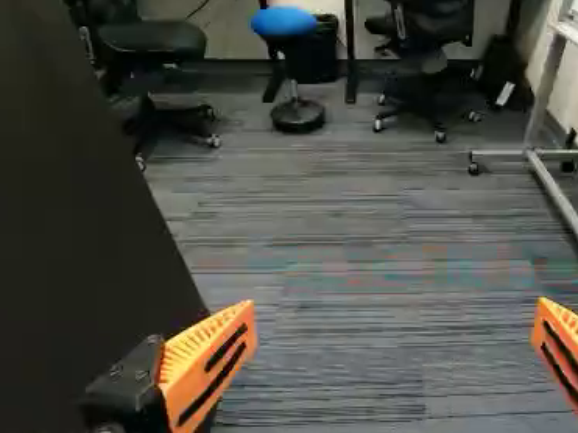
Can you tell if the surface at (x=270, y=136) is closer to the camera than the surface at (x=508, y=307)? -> no
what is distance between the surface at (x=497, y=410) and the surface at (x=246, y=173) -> 1.48 m
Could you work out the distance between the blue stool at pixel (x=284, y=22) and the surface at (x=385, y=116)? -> 0.72 m
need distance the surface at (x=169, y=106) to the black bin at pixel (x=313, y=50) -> 1.00 m
